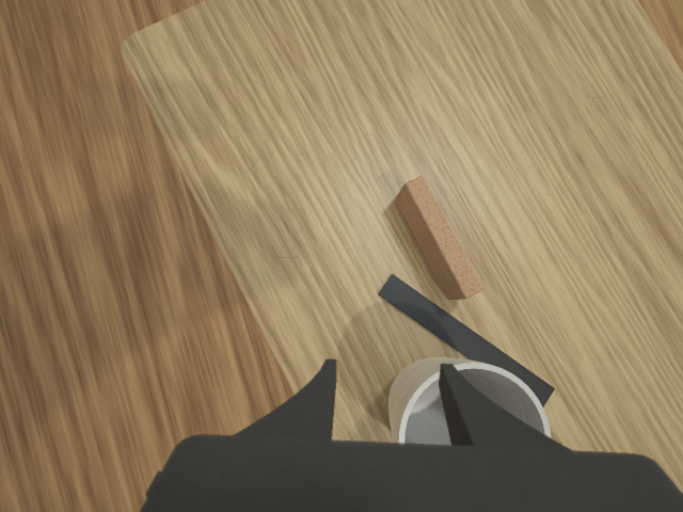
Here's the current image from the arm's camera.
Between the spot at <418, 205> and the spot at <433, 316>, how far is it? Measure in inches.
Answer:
3.1 inches
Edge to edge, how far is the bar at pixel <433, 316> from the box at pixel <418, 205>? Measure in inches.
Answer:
0.3 inches
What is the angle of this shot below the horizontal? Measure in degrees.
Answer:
83 degrees
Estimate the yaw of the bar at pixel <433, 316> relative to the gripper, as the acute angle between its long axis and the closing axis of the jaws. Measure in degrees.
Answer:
33 degrees
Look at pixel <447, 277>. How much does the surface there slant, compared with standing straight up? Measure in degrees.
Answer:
0 degrees
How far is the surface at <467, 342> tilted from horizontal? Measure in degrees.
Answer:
0 degrees
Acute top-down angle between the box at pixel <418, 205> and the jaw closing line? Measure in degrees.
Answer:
61 degrees
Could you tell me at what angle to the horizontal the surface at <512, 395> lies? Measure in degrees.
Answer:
87 degrees
